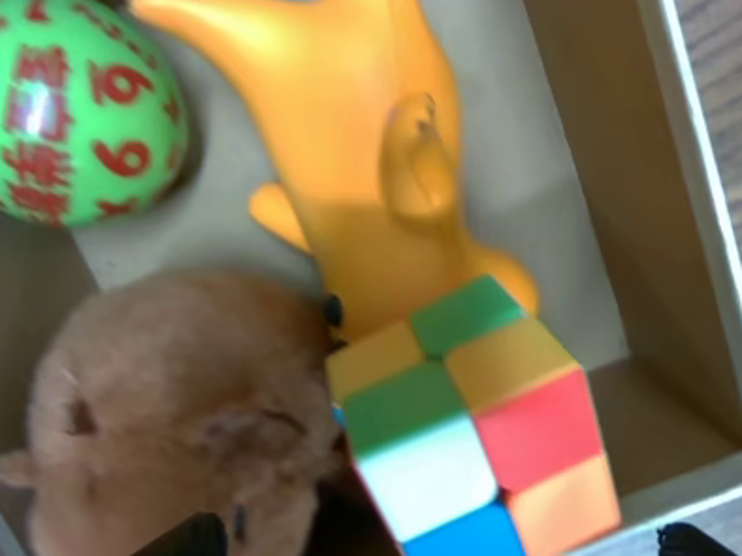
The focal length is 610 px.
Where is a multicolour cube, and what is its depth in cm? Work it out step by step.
Location: (456, 385)
Opposite edges: (369, 492), (586, 384)
Apparent size = sqrt((586 - 369)^2 + (492 - 384)^2) = 242 px
Real size ≈ 4.9 cm
Distance from the camera = focal length * real size / apparent size = 610 * 4.9 / 242 = 12.4 cm
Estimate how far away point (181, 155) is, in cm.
19.0
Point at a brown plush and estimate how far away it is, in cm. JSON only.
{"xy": [181, 417], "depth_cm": 14.1}
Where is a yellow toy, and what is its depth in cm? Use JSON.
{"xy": [332, 61], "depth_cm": 15.6}
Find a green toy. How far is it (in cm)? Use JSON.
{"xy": [51, 98], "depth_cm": 15.3}
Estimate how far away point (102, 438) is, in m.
0.139
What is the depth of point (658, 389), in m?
0.208
